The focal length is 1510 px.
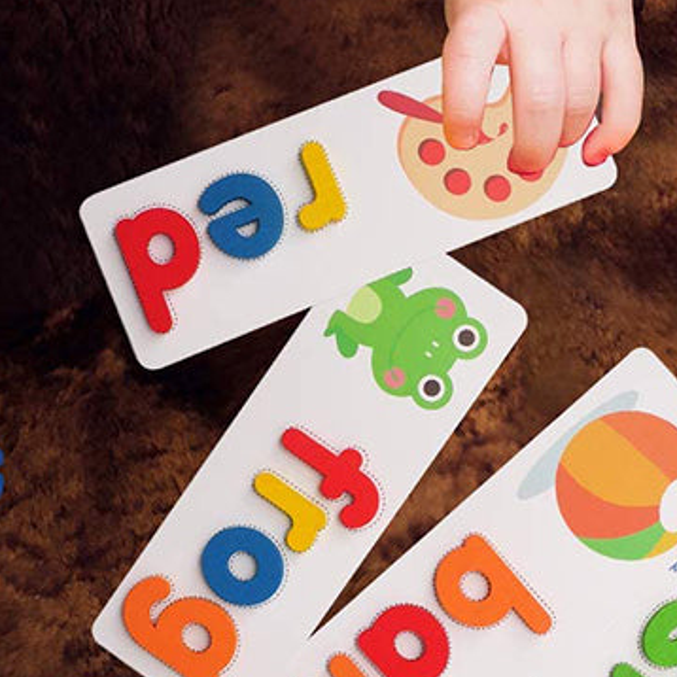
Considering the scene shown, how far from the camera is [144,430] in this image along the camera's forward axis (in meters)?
0.74

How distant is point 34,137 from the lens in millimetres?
738

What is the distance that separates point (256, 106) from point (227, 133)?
2 centimetres

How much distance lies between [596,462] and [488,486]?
55 mm

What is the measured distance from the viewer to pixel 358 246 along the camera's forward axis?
0.75m

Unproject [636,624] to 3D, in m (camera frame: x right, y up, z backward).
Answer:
(0.14, -0.14, -0.75)

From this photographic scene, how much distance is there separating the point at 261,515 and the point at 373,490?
0.06m

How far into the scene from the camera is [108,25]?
2.44 feet

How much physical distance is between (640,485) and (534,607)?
0.08 m

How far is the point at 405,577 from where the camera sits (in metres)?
0.75

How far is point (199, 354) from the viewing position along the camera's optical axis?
2.43 ft

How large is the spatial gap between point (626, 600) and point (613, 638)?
19 mm

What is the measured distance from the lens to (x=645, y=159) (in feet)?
2.53

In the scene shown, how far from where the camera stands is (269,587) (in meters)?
0.74

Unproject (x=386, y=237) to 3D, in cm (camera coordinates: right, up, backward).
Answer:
(2, 5, -75)

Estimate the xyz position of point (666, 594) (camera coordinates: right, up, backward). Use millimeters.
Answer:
(158, -123, -756)

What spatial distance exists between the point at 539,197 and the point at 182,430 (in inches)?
8.3

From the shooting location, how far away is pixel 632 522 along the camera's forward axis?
76 centimetres
